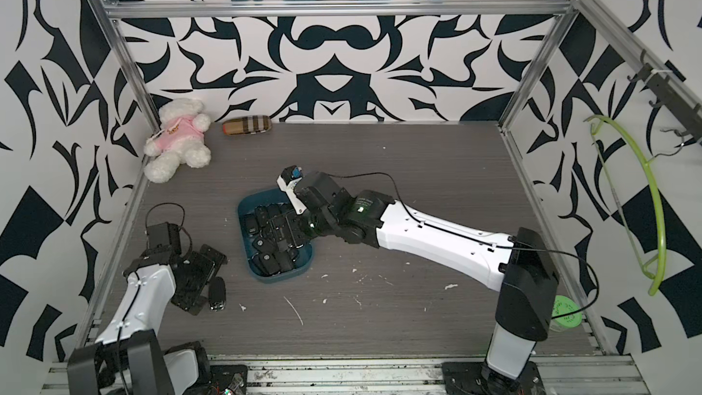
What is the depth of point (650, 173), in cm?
68.8
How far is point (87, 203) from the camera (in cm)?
90.7
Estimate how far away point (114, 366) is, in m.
0.44
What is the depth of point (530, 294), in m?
0.45
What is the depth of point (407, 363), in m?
0.79
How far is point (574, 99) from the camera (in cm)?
95.3
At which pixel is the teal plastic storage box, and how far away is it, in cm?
(250, 200), 96.7 cm
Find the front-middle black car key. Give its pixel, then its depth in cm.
(252, 224), 96.2 cm
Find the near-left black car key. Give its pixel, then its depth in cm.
(217, 294), 86.4 cm
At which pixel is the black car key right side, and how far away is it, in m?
(297, 238), 0.693 m
